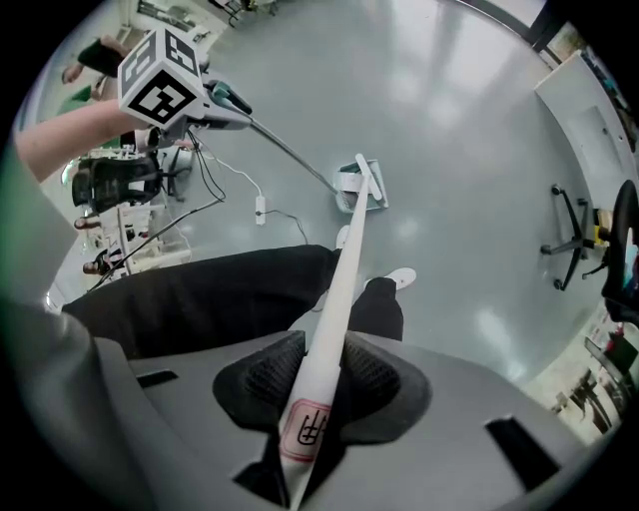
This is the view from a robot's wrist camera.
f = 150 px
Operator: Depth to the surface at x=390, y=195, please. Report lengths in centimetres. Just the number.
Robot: 68.6
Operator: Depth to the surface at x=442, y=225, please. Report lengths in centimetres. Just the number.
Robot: 62.6
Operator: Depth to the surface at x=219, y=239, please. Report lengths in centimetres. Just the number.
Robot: 119.3
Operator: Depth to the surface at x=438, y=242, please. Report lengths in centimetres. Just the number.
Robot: 65.2
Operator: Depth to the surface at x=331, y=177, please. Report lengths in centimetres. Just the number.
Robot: 76.6
